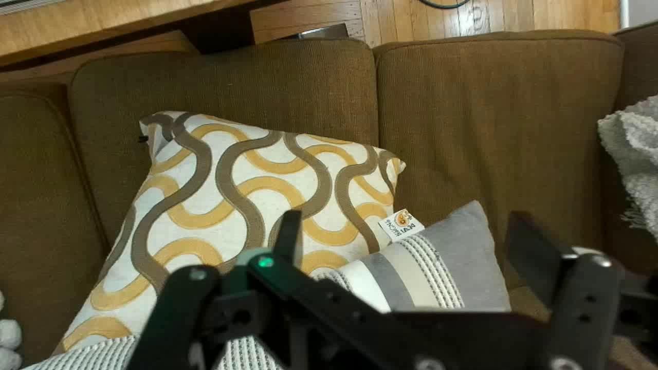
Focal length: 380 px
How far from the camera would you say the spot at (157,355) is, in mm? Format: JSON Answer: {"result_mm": 79}
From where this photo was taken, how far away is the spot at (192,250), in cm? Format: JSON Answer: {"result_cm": 46.3}
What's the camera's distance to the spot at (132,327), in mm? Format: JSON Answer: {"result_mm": 417}
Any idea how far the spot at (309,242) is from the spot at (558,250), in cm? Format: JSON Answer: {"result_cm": 38.8}
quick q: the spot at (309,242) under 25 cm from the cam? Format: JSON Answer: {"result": false}
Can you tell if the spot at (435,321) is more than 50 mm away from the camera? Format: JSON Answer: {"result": true}
